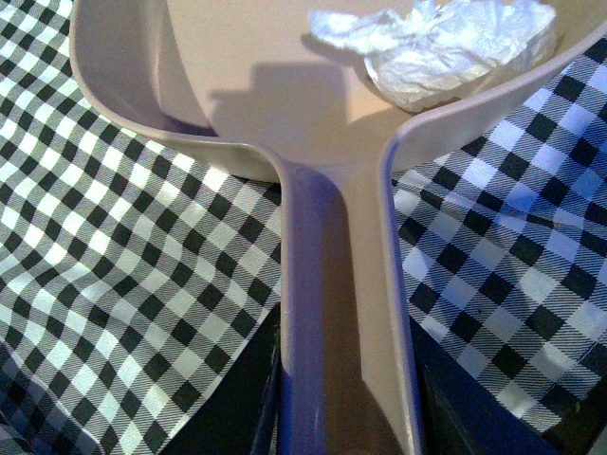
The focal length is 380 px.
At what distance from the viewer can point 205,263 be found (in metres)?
0.182

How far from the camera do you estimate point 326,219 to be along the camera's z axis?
105mm

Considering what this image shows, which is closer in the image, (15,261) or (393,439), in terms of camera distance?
(393,439)

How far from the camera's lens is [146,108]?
0.172 metres

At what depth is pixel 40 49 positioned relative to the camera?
0.795 feet

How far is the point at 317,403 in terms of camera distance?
0.084m

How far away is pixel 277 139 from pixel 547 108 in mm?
116

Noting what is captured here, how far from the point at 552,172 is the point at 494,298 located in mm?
58

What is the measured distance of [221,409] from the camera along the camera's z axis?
6.6cm

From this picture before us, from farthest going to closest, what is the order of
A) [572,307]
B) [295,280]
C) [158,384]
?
[158,384] > [572,307] > [295,280]

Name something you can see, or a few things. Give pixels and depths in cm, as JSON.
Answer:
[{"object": "handle", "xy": [341, 303], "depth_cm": 9.5}]

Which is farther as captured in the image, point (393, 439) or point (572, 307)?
point (572, 307)

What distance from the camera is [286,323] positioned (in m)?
0.082

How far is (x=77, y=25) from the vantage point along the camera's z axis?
0.500 ft

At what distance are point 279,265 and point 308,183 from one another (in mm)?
69

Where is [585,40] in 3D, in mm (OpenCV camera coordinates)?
(70, -48, 93)

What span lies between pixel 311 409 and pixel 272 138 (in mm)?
122

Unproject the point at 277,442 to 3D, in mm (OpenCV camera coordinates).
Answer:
(-5, 41, 74)
